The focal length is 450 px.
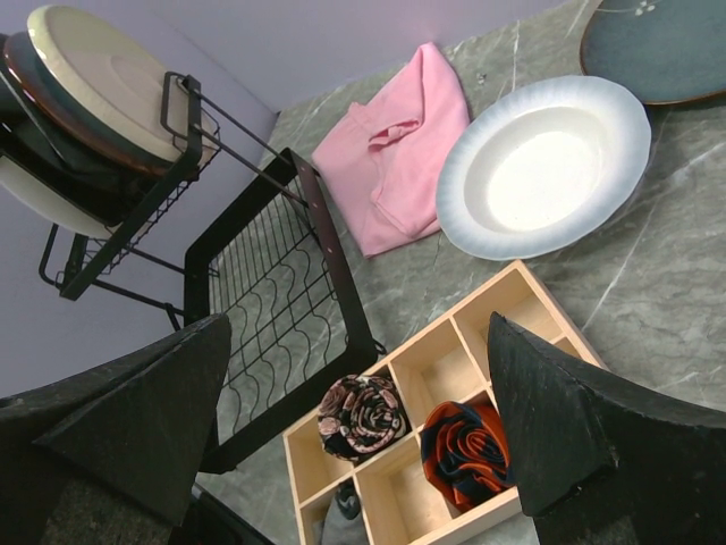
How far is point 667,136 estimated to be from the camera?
39.8 cm

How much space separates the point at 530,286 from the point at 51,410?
38.3 centimetres

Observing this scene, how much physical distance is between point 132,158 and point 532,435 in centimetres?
46.7

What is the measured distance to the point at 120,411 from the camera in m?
0.086

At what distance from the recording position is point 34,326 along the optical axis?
69.0 cm

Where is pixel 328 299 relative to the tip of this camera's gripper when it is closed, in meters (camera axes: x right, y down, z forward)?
(-0.050, 0.019, 0.426)

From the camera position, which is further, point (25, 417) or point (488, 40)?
point (488, 40)

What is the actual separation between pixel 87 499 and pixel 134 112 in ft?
1.475

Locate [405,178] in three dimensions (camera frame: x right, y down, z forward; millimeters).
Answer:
(43, -117, 570)

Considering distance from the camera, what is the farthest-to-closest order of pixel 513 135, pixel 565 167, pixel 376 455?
pixel 513 135
pixel 565 167
pixel 376 455

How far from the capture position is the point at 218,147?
0.526 metres

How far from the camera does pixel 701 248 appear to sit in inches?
13.58

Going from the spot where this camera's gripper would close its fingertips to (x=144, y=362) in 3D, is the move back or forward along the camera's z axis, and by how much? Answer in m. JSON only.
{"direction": "back", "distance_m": 0.050}

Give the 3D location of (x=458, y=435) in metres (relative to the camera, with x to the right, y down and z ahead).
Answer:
(0.070, 0.133, 0.359)

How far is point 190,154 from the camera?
462 mm

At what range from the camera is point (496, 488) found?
0.331 metres

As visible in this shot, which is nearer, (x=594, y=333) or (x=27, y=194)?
(x=594, y=333)

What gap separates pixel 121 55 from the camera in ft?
1.604

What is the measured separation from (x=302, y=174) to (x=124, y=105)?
270 millimetres

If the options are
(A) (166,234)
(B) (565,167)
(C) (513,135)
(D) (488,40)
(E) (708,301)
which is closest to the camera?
(E) (708,301)

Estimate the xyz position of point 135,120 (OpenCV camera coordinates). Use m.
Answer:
(-0.229, -0.145, 0.429)

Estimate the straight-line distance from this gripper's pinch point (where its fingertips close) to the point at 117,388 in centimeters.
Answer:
7.7

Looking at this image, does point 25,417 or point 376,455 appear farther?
point 376,455

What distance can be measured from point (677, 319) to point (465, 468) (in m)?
0.197

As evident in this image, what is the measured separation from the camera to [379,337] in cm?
52.0

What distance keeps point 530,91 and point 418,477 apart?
1.331 feet

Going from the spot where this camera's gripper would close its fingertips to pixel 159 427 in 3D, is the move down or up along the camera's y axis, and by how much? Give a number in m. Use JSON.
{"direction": "down", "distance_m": 0.017}
